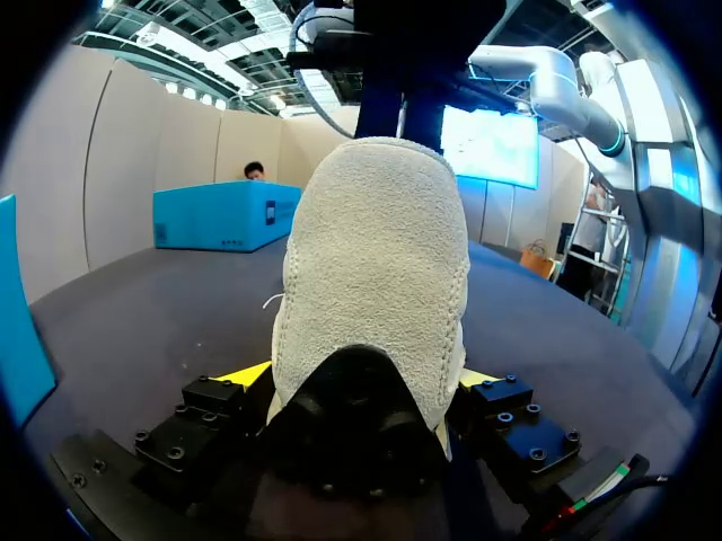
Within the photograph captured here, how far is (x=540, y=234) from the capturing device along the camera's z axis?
183.5 cm

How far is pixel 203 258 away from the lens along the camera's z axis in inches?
14.85

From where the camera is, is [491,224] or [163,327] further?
[491,224]

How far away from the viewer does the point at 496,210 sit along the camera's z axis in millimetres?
1930

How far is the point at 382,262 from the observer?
0.067 metres

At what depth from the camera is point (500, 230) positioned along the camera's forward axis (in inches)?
76.52

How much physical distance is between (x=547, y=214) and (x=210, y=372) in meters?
2.681

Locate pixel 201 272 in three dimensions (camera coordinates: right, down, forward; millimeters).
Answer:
(-240, -6, 307)

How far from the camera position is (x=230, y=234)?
420 mm

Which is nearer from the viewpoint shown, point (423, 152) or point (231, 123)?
point (423, 152)

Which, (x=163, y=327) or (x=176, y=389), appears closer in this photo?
(x=176, y=389)

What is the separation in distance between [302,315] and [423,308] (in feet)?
0.120

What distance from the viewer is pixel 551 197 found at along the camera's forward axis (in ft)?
5.705

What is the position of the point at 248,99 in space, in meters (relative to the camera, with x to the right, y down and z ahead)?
(-2.318, -3.709, 3.596)

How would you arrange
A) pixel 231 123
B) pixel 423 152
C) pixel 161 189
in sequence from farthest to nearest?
1. pixel 231 123
2. pixel 161 189
3. pixel 423 152

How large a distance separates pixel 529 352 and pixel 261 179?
2.502m

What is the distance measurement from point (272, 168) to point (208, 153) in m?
0.785

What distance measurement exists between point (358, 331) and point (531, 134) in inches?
88.61

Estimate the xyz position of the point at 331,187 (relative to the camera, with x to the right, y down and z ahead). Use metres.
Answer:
(-0.009, -0.028, 0.072)

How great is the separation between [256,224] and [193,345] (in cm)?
34.3

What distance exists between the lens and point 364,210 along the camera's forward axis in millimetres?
69

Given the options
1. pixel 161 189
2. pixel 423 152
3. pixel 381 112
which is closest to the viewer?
pixel 423 152

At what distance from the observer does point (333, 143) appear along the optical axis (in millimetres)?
2251
